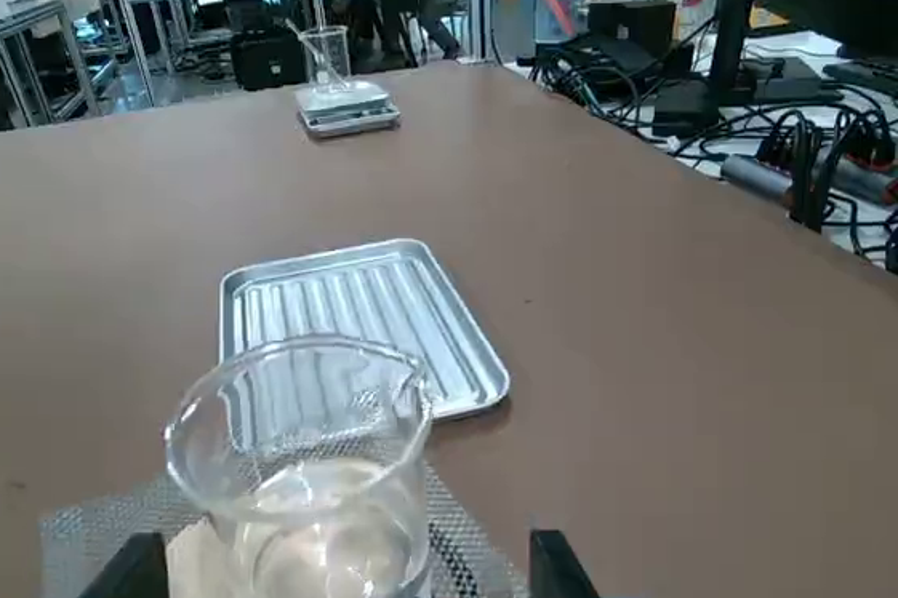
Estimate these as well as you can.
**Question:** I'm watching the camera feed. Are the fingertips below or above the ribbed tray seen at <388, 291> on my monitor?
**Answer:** below

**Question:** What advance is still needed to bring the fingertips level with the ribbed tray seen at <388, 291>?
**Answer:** 39.8 cm

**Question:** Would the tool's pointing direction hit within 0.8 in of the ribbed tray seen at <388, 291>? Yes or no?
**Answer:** no

